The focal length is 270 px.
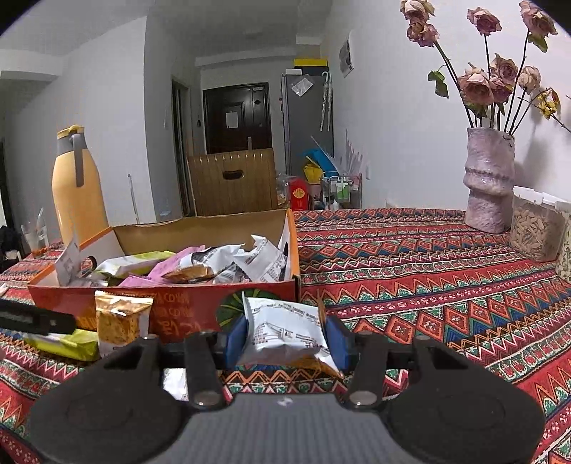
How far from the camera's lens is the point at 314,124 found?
2.710m

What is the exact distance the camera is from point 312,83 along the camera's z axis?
251.0 cm

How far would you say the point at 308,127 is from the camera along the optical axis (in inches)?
107.38

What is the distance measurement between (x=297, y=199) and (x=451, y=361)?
181.7cm

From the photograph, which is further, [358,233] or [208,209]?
[208,209]

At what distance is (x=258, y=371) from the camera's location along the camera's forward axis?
0.668 ft

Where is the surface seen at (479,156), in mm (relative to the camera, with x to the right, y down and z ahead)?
(422, -221, 436)

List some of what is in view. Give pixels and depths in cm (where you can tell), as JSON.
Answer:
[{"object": "white printed packet", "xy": [286, 332], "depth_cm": 12.5}, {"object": "seed jar", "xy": [535, 232]}]

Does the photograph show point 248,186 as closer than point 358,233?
No

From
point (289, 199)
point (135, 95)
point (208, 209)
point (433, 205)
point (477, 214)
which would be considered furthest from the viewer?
point (135, 95)

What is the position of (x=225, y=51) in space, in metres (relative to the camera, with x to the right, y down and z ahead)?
(-1.016, -3.434, 3.358)

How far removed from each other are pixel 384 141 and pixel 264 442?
1.650m

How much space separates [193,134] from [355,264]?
422.0 cm

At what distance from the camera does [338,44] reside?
1.881 metres

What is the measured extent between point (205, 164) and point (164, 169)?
7.003 feet

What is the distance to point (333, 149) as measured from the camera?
110.85 inches

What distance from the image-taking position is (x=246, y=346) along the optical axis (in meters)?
0.119

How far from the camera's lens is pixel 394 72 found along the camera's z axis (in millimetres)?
1056
